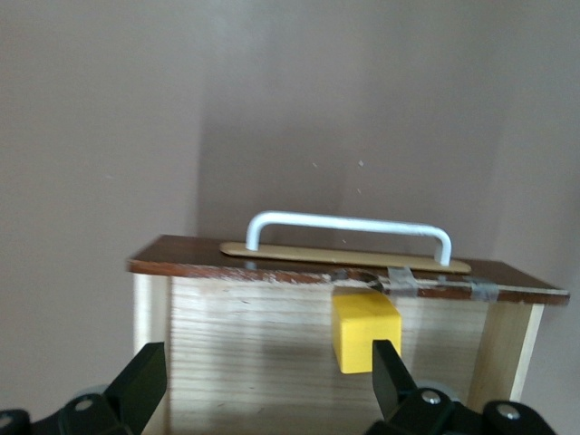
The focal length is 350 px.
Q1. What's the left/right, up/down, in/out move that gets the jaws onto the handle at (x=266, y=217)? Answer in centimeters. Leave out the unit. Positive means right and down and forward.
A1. (-0.8, -4.8, 11.5)

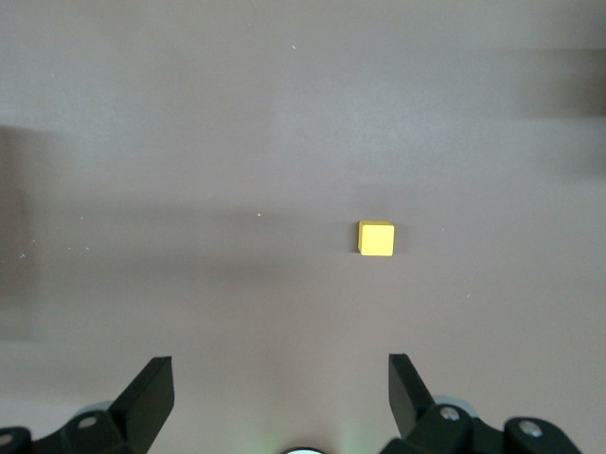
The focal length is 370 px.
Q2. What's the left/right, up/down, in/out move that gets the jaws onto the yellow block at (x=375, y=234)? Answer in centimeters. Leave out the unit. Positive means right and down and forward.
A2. (12.5, -0.3, 41.3)

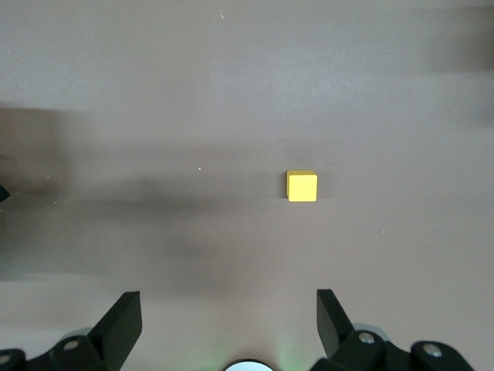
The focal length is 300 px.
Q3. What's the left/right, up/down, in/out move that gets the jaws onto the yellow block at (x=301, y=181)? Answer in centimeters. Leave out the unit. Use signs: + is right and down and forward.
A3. (10.8, -2.6, 37.4)

